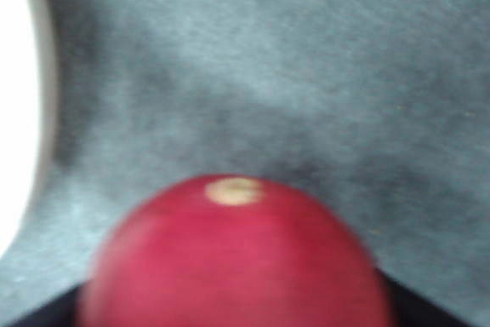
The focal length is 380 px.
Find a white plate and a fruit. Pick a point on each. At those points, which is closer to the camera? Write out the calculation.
White plate: at (6, 59), depth ≈ 14.0 cm
Fruit: at (231, 289), depth ≈ 7.1 cm
Compare the depths: 7.1 < 14.0
Closer: fruit
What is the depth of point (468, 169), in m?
0.112
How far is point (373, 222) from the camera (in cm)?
12.3
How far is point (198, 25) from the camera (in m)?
0.123
